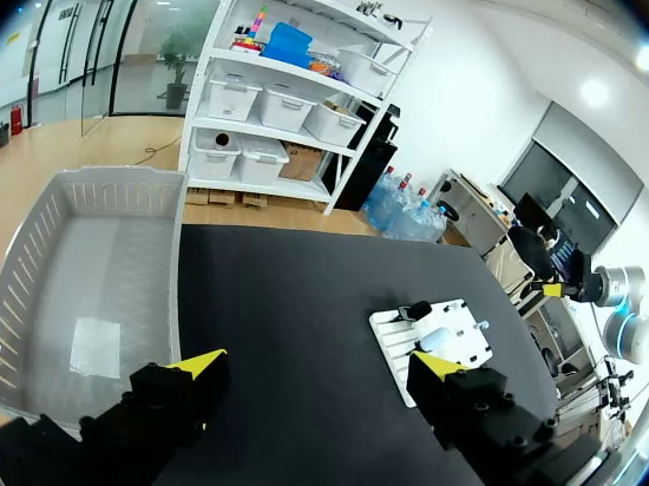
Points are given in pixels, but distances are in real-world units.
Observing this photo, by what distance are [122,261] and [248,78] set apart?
1.626 meters

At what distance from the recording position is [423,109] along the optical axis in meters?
1.942

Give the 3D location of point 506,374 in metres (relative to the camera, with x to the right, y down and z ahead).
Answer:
(0.427, 0.290, 0.397)

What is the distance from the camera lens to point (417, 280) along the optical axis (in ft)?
1.634

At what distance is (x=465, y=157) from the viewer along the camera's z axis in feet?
8.141

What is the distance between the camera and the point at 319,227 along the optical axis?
183.4 cm

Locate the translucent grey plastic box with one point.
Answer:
[35, 270]

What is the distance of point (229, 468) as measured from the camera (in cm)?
14.4

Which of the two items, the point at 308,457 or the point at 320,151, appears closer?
the point at 308,457

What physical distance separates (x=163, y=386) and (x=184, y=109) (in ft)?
10.166

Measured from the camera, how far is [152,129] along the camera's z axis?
198.4cm

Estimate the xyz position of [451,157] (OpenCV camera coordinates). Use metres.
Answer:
(1.431, -0.991, 2.440)

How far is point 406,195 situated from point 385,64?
3.553 ft

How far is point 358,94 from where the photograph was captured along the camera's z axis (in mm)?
1328

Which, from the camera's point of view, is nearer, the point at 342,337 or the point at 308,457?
the point at 308,457

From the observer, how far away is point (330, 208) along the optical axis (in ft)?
6.443

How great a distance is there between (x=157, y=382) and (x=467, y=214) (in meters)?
3.426

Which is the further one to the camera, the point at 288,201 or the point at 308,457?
the point at 288,201
